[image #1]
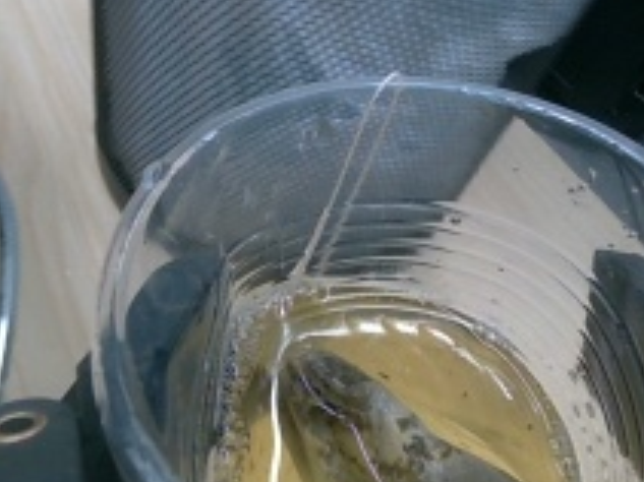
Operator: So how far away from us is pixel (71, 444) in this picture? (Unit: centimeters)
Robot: approx. 6.7 centimeters
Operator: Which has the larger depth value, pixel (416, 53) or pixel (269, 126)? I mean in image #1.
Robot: pixel (416, 53)
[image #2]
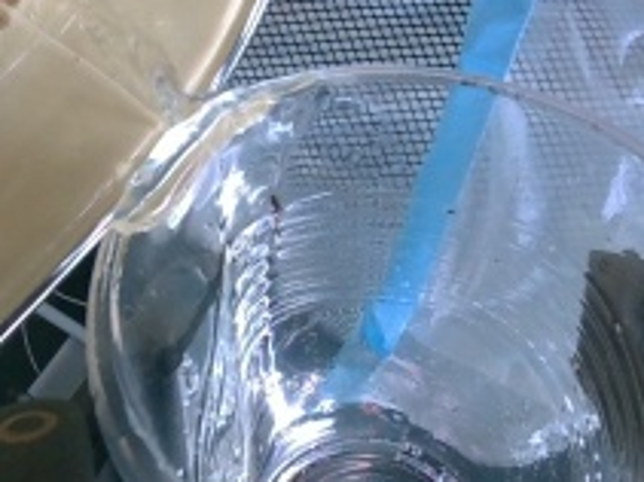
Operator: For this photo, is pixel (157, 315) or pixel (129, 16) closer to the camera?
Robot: pixel (157, 315)
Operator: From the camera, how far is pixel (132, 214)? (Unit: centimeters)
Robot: approx. 9.6 centimeters
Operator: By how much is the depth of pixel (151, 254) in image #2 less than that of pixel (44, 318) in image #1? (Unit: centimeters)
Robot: 17.5 centimeters
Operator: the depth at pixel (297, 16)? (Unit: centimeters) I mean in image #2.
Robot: approx. 23.6 centimeters
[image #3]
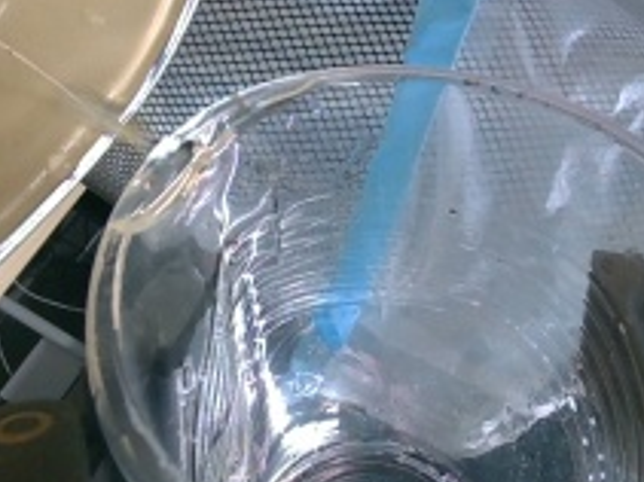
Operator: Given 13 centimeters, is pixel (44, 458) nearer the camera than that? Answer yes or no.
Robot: yes
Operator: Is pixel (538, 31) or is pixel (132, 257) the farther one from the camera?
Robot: pixel (538, 31)
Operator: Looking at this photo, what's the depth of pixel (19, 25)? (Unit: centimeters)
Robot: approx. 12.6 centimeters
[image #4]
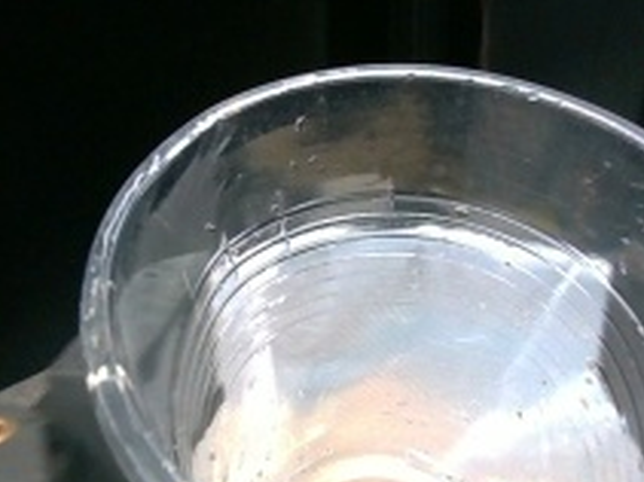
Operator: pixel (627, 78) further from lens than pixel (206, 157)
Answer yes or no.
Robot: yes
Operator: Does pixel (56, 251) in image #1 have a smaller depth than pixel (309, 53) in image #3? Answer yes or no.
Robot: no
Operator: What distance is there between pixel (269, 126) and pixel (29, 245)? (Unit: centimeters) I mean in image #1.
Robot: approx. 21.1 centimeters
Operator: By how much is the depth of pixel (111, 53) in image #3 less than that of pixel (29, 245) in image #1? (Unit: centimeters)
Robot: 16.7 centimeters
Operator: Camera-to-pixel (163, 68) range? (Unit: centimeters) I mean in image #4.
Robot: approx. 118.6 centimeters
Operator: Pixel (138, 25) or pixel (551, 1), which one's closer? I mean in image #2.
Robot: pixel (138, 25)
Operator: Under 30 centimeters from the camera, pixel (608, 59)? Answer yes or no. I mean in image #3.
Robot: yes
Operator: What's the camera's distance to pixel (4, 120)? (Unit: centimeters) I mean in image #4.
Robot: approx. 104.5 centimeters
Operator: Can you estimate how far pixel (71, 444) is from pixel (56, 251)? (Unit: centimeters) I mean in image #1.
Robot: approx. 24.7 centimeters
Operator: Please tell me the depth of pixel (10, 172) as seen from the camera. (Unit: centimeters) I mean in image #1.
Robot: approx. 31.9 centimeters
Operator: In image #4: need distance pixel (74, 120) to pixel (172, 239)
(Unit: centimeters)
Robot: approx. 110.0 centimeters
